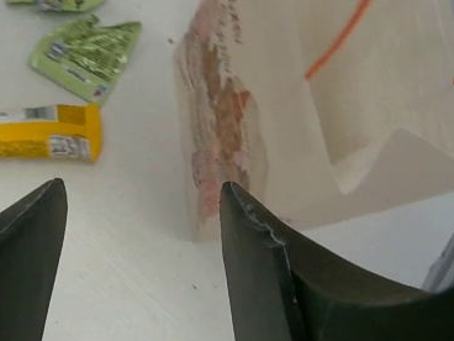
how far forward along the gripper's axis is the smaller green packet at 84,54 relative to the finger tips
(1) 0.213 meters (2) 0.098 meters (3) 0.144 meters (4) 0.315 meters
(4) 0.315 meters
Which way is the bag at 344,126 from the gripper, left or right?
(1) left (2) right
(2) right
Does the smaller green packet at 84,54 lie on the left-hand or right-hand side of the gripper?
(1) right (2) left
(2) left
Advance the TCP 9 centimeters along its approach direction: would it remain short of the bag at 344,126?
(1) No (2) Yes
(2) Yes
